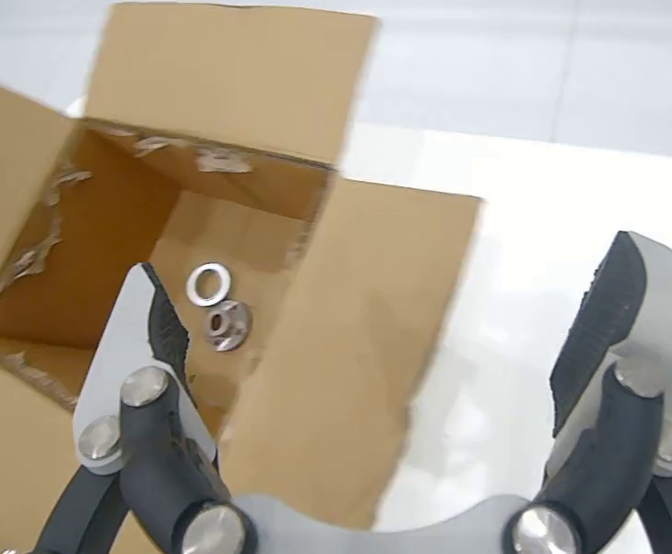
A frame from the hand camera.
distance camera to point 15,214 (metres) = 0.45
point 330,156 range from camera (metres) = 0.33
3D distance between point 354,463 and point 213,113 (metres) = 0.29
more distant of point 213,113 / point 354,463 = point 213,113
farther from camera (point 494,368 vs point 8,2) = point 8,2
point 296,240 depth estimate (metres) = 0.51
